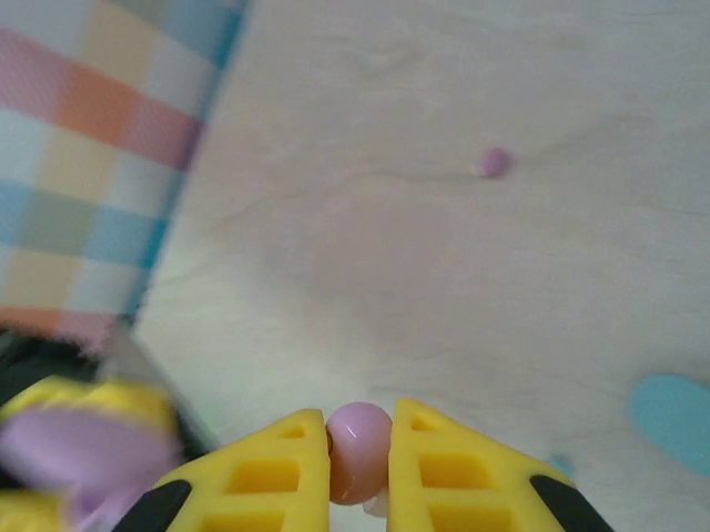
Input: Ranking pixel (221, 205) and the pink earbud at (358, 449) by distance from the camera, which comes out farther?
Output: Pixel (221, 205)
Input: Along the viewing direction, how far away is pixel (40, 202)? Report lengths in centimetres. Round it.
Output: 59cm
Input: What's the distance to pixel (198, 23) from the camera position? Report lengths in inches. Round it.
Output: 25in
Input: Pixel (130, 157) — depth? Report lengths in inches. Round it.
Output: 25in
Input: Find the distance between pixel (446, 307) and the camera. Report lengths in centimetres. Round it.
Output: 35cm
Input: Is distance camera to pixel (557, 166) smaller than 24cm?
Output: No
